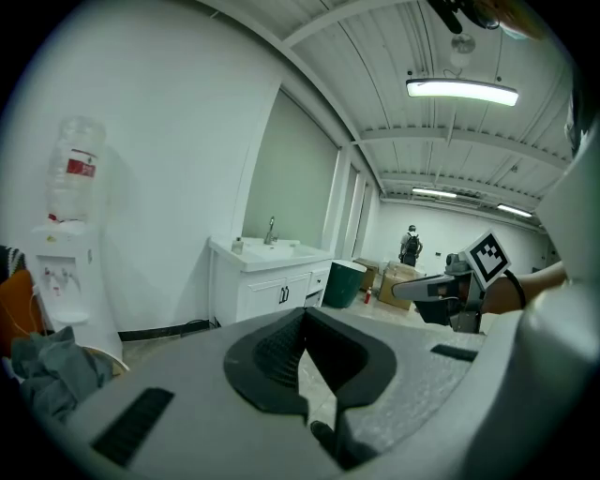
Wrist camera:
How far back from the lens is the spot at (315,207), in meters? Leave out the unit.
2.13
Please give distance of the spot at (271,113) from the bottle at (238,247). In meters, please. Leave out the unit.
1.41
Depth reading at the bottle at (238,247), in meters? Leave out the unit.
0.82
